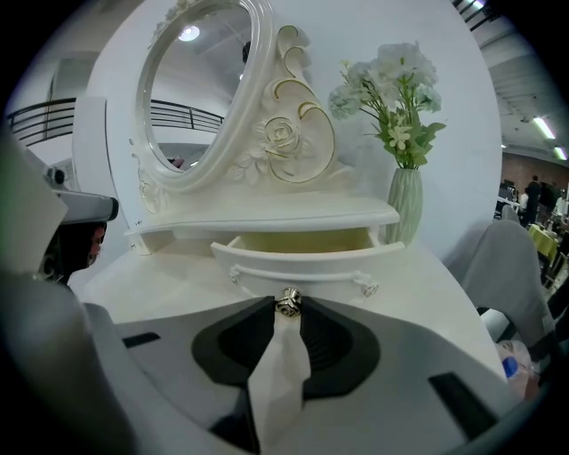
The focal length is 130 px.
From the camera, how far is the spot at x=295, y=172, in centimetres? 21.4 centimeters
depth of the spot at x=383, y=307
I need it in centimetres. 11.6 centimeters
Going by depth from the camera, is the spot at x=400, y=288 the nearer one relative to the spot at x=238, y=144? yes
